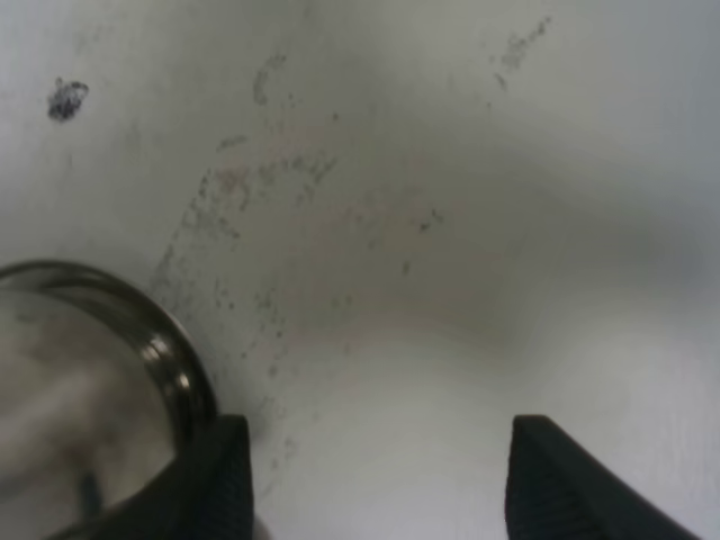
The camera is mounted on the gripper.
Let me know the depth of the spot at pixel column 505, row 83.

I'd say 16.0 cm.

Can you tell how far the spot at pixel column 533, row 92 is from the camera?

Roughly 15.9 cm.

What depth would a depth sensor at the camera report for the spot at pixel column 380, row 455?

Its depth is about 18.3 cm.

Can you measure the spot at pixel column 491, row 71 to the spot at pixel column 505, row 83?

It's about 0.5 cm.

Measure the spot at pixel column 44, row 286 to the spot at pixel column 278, row 496, straight line.

~8.7 cm

Who's farther from the camera here, the spot at pixel column 491, row 71 or the spot at pixel column 278, row 496?

The spot at pixel column 278, row 496 is the farther one.

Range to the spot at pixel column 44, row 286?

19.1 cm or so.

If I drew a straight line from the spot at pixel column 380, row 455 to the spot at pixel column 114, row 116, how long would it be?

About 11.5 cm apart.

